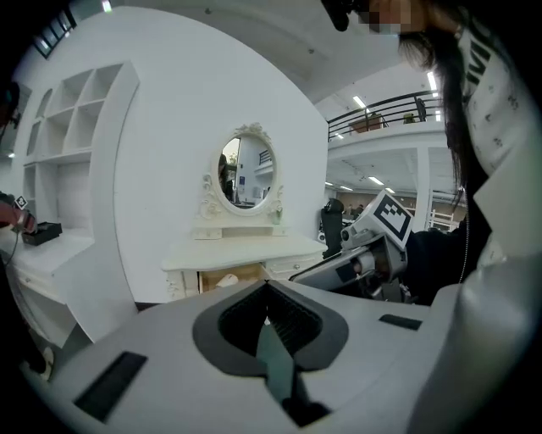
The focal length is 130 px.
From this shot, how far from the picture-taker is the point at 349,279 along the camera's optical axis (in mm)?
125

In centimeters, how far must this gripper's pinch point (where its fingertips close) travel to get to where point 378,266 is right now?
13.0

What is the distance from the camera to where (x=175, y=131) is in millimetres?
650

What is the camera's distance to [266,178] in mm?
1034

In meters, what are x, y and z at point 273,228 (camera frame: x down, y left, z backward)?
(0.087, -0.034, -0.961)

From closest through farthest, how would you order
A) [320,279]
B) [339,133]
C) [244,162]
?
[320,279] < [244,162] < [339,133]

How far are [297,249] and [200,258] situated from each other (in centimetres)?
54.4

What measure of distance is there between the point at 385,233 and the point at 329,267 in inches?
3.19

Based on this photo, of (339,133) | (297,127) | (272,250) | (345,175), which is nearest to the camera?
(272,250)

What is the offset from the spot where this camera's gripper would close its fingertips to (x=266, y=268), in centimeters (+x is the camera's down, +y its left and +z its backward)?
(22.4, 2.5, -55.2)

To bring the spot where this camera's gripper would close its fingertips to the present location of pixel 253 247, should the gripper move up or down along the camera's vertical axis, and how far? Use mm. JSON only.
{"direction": "down", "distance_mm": 123}

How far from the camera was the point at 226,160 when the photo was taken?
84.6cm

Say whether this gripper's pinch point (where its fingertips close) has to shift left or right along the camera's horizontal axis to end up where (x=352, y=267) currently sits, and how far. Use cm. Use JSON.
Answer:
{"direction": "right", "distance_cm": 8.8}

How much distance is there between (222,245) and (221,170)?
50.8cm

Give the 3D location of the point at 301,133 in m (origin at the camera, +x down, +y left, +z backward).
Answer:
(-0.808, -0.314, -1.088)

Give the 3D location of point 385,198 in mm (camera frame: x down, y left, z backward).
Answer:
(-25, -159, -138)

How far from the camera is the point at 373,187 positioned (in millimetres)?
4654

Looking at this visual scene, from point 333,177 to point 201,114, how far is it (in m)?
5.32

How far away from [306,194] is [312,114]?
0.89 meters

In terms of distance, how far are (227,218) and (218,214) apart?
0.07 metres

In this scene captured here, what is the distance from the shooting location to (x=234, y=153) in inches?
34.21

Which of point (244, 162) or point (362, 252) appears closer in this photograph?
point (362, 252)

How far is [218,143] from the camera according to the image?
790mm

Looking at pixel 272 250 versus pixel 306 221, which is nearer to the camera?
pixel 272 250

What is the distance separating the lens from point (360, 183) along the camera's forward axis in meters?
4.70

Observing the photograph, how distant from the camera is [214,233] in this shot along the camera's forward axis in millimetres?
754

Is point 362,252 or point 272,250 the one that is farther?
point 272,250
